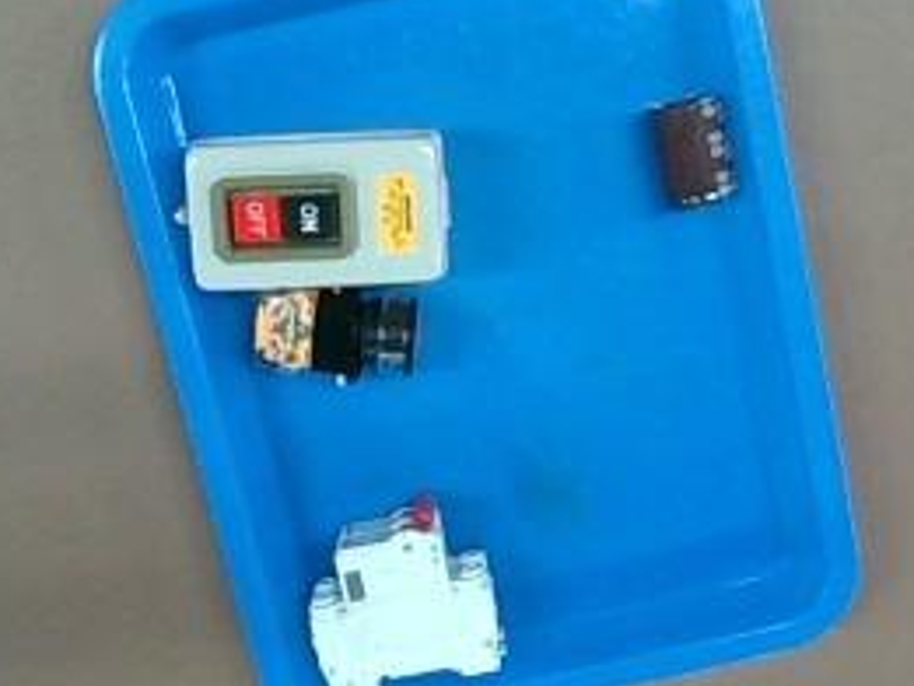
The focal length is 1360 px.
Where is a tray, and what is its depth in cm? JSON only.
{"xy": [611, 414], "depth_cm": 60.3}
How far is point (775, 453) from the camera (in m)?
0.603
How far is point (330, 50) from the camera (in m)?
0.567
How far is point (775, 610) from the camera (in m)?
0.598
